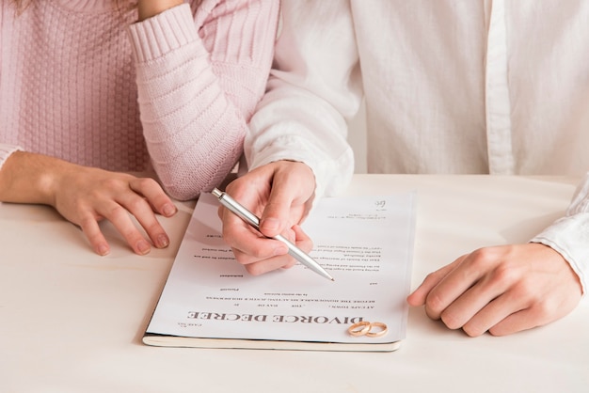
Tell me the distance from the camera to the silver pen at pixel x=280, y=238. Answer in centimetres. Number only.
Answer:
107.7
How long is it, the silver pen at pixel x=280, y=238? Answer in centimetres. Number only.
Answer:
12.6
From where this photo was taken, how far away is the document at pixel x=297, y=289? Answer in centimetres. Number only.
Answer:
107.4
